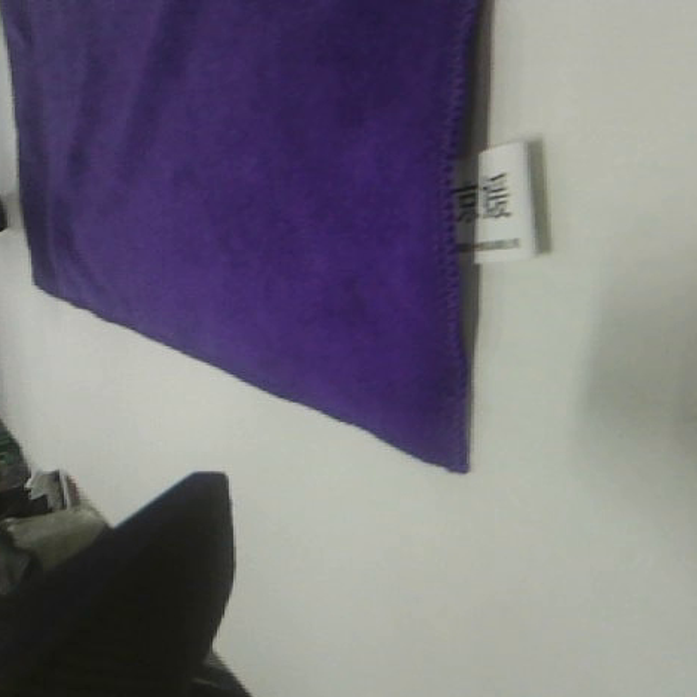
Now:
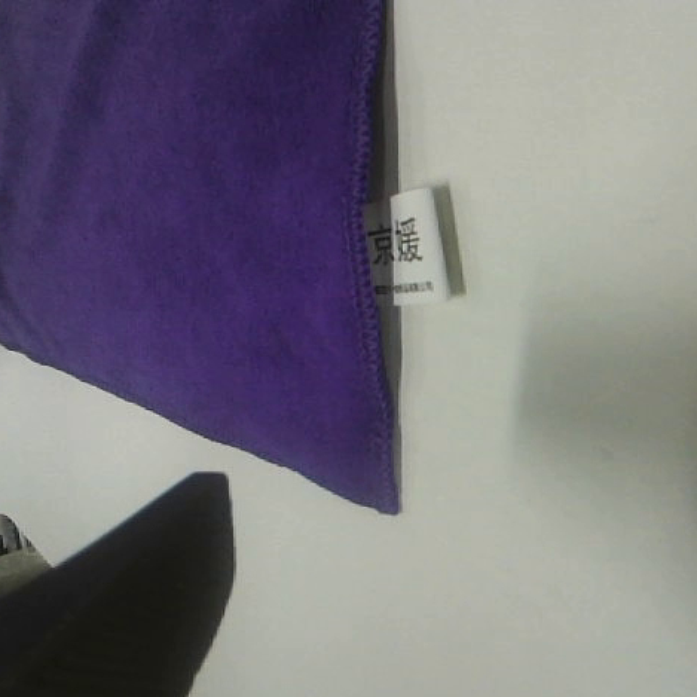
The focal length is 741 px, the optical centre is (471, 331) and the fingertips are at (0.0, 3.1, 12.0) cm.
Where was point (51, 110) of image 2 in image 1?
[130, 68]
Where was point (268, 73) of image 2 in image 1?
[359, 26]
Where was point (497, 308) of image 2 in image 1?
[582, 267]
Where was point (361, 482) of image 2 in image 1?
[432, 441]
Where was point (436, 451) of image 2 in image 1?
[509, 411]
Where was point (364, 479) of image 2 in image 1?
[435, 438]
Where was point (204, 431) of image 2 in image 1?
[271, 388]
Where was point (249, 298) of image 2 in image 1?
[325, 256]
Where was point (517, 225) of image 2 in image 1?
[612, 181]
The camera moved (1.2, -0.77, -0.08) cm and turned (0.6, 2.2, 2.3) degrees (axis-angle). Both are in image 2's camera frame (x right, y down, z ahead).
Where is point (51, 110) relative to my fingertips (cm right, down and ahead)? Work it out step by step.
In image 1: (130, 68)
Lens distortion: small
With the camera's turn undone = (130, 68) rotated by (-0.6, -2.2, -2.3) degrees = (86, 86)
Disparity in x = 86 − 51 = 35 px
Pixels from centre = 86 − 471 = -385 px
Depth = (focal length × move right − pixels from centre × move ahead) ÷ disparity = (741 × 1.2 − (-385) × (-0.08)) ÷ 35 = (889.2 − 30.8) ÷ 35 = 858.4 ÷ 35 = 24.5 cm
Right of the camera ≈ -13.7 cm
Down from the camera ≈ -7.2 cm
From the fingertips = (right, down, depth) − fingertips = (-13.7, -7.2, 24.5) − (0.0, 3.1, 12.0) = (-13.7, -10.3, 12.5) cm
Between the fingers? no
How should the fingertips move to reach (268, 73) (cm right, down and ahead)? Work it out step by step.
In image 1: (359, 26)
Lens distortion: small
With the camera's turn undone = (359, 26) rotated by (-0.6, -2.2, -2.3) degrees = (318, 38)
Disparity in x = 318 − 268 = 50 px
Pixels from centre = 318 − 471 = -153 px
Depth = (focal length × move right − pixels from centre × move ahead) ÷ disparity = (741 × 1.2 − (-153) × (-0.08)) ÷ 50 = (889.2 − 12.24) ÷ 50 = 876.96 ÷ 50 = 17.5 cm
Right of the camera = (x − centre x) × depth ÷ focal length = (268 − 471) × 17.5 ÷ 741 = -4.8 cm
Down from the camera = (y − centre y) × depth ÷ focal length = (73 − 331) × 17.5 ÷ 741 = -6.1 cm
From the fingertips = (right, down, depth) − fingertips = (-4.8, -6.1, 17.5) − (0.0, 3.1, 12.0) = (-4.8, -9.2, 5.5) cm
Between the fingers? no
